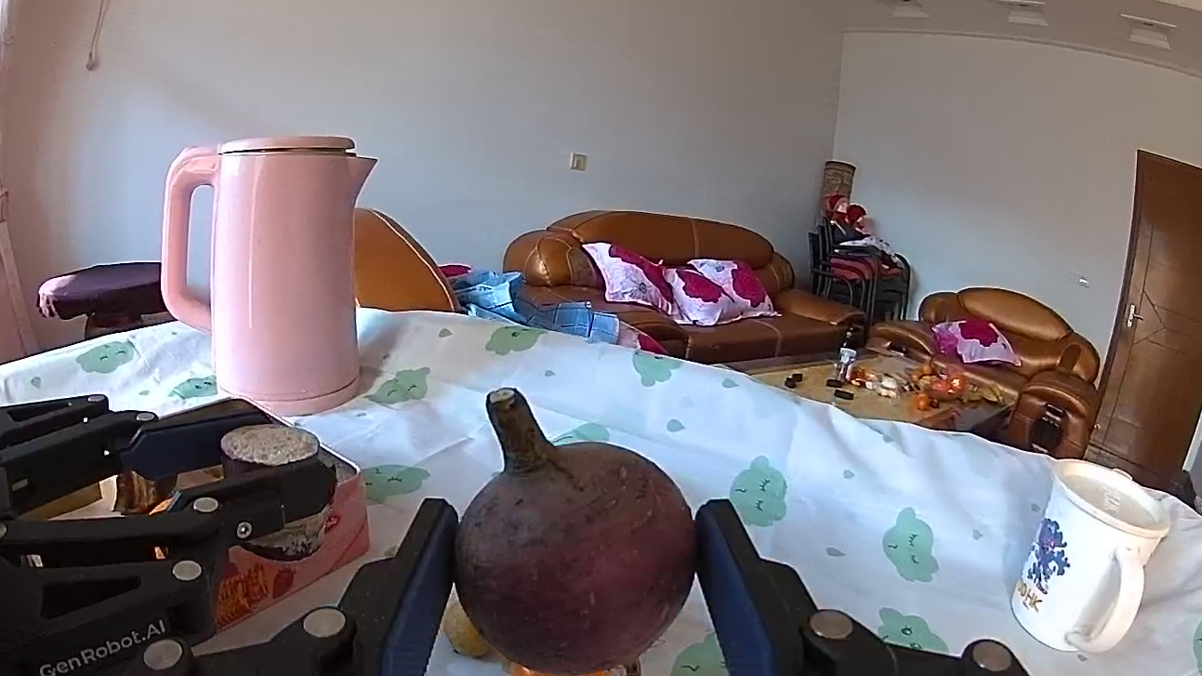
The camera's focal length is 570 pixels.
The width across the dark purple beet works out to 1.8 in.
